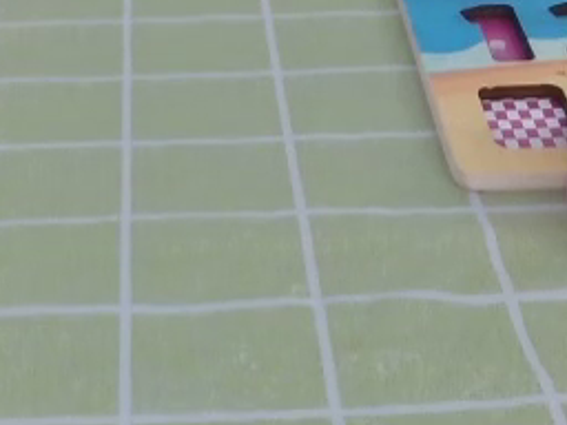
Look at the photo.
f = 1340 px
(1) From where this photo was taken, how far away is the surface at x=111, y=49? (in m) A rough figure will do. Answer in JSON.
Solution: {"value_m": 0.44}
(2) The surface at x=107, y=40: more than 0.97 m from the lens or not? Answer in JSON.
Solution: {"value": false}
(3) How far does the camera sit from the surface at x=382, y=191? (in m) A rough figure will do. Answer in JSON.
Solution: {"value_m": 0.37}
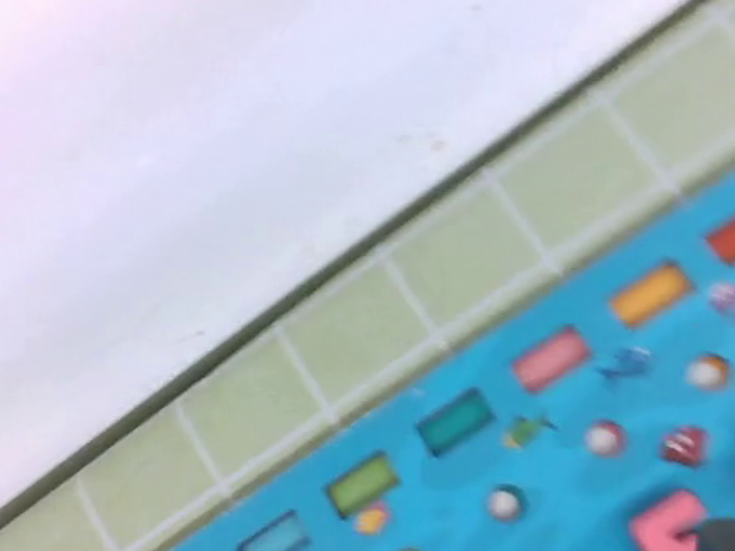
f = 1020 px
(4) From where this photo was taken, how far away is the surface at x=474, y=236? (in m) A rough figure will do. Answer in JSON.
Solution: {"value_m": 0.38}
(5) The surface at x=486, y=58: more than 0.69 m from the lens or not? Answer in JSON.
Solution: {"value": false}
(6) How far does the camera sit from the surface at x=457, y=388? (in m) A rough figure will do. Answer in JSON.
Solution: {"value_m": 0.36}
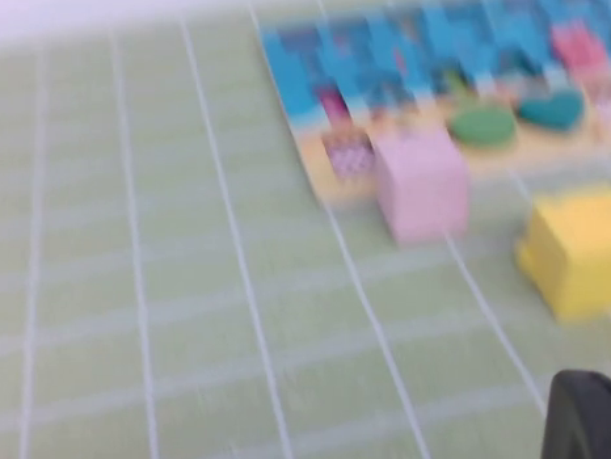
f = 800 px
(7) From where this photo was taken, how far away is the surface at x=180, y=152? (in m) A rough figure will do. Answer in JSON.
Solution: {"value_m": 0.43}
(8) The surface at x=49, y=26: more than 0.9 m from the lens or not? Answer in JSON.
Solution: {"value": false}
(9) How far does the camera sit from the surface at x=46, y=261? (in m) A rough figure will do. Answer in JSON.
Solution: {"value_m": 0.37}
